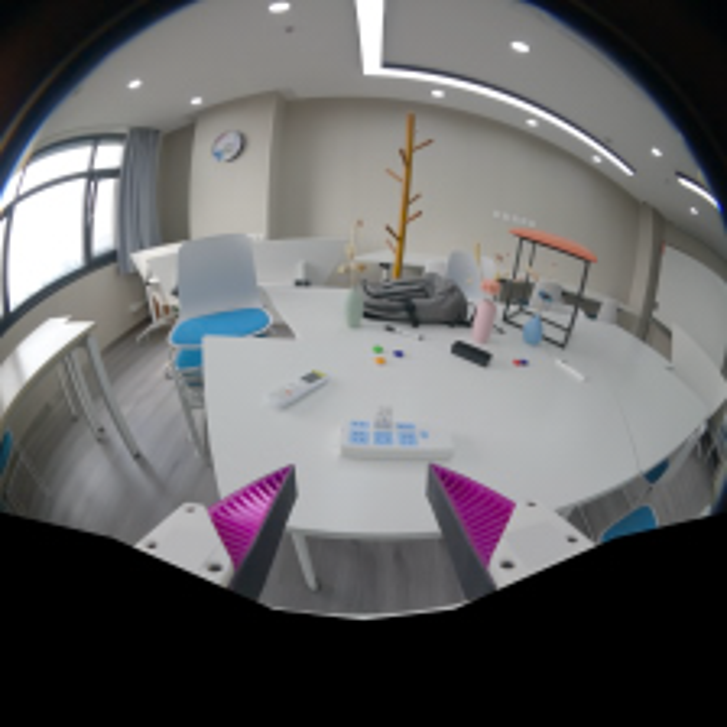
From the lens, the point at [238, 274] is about 4 ft away.
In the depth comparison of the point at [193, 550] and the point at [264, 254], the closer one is the point at [193, 550].
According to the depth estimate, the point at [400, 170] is 8 ft from the camera.
